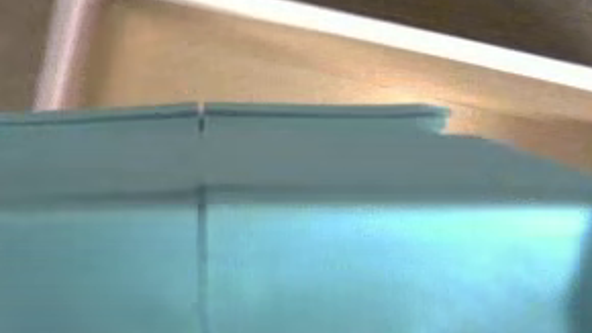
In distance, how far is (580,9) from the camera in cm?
24.2

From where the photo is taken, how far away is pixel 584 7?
0.795 feet

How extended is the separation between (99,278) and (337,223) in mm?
20

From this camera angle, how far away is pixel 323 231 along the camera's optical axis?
56 mm

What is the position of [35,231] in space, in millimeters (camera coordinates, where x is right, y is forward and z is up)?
(-22, 52, -5)

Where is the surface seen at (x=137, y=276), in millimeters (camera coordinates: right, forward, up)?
(-13, 54, -9)

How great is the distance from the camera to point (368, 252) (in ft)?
0.19

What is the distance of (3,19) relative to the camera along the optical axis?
22.0cm

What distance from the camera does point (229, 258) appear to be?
0.06 m

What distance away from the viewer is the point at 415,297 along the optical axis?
5.8 centimetres

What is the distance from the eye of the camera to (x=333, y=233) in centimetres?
5.6

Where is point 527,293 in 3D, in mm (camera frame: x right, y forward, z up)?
(19, 59, -11)

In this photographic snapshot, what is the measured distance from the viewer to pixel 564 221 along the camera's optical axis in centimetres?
5.9
